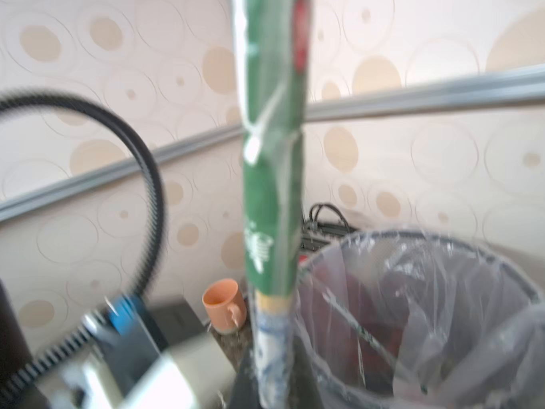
Operator: distance camera the spot at pixel column 540, row 18
Robot: 28.6 cm.
Operator: Range to the spot at pixel column 532, row 168?
Robot: 34.9 cm.
Operator: camera-to-spot at pixel column 124, row 196 minus camera-to-spot at pixel column 183, row 383?
Robot: 50.9 cm.
Operator: does the spot at pixel column 536, row 398 sit further than 9.2 cm away from the lens
Robot: Yes.
